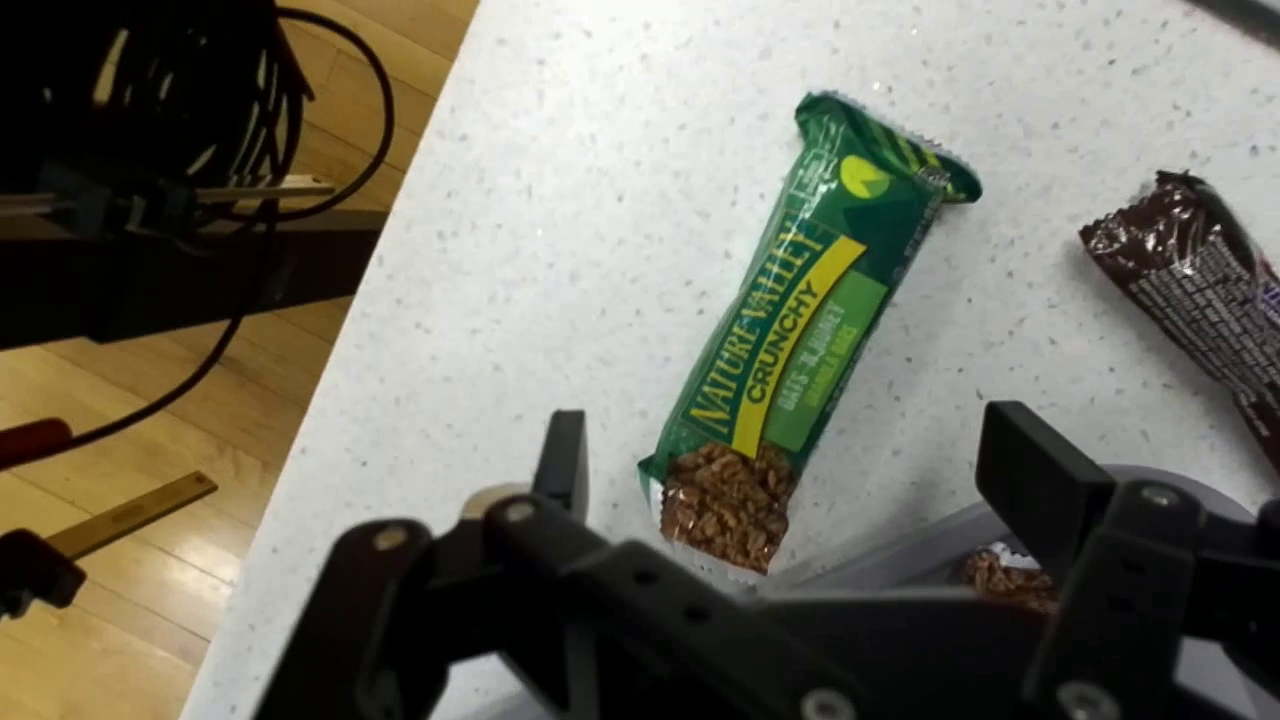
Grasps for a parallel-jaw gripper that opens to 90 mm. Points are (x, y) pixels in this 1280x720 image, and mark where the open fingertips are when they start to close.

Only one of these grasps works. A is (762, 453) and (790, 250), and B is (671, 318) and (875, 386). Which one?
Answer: B

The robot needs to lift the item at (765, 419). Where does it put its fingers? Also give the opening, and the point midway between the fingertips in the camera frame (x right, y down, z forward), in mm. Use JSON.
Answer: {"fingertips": [[689, 293], [874, 384]], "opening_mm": 62, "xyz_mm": [41, -4, 220]}

